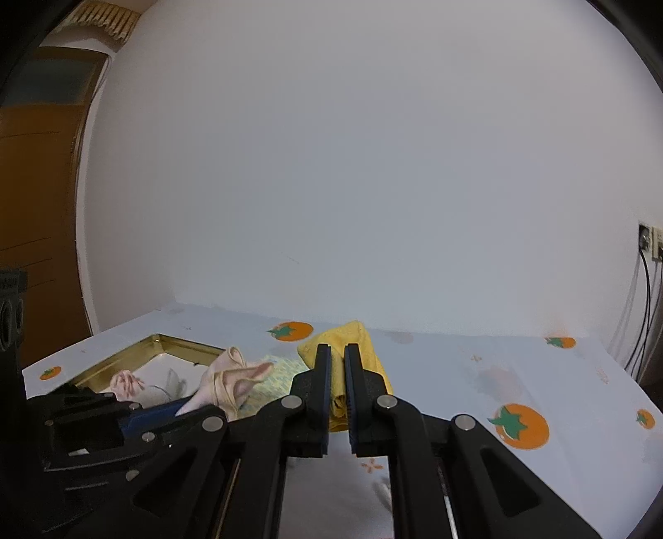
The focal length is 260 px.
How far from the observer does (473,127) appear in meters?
0.344

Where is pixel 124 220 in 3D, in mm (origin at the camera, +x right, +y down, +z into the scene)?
(-749, -232, 659)

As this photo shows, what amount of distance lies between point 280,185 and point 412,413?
48.5 centimetres

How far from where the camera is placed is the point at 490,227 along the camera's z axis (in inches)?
15.04

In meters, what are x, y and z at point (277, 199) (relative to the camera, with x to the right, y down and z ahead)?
(-0.116, -0.171, 0.481)

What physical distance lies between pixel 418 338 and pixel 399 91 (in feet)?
1.529

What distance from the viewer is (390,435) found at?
2.64 inches

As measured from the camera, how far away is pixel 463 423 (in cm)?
6.3

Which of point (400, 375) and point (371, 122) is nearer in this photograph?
point (400, 375)

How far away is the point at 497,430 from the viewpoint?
208mm

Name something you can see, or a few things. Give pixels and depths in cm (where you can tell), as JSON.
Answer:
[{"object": "tomato-print tablecloth", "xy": [539, 382], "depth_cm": 27.4}, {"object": "folded yellow cloth", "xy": [367, 353]}]

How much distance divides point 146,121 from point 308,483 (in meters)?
1.026

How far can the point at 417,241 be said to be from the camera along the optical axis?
427 mm

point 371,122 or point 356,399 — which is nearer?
point 356,399

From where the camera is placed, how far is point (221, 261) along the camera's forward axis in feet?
1.820

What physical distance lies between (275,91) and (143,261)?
638mm

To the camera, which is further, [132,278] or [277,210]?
[132,278]

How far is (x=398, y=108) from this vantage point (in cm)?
37.4
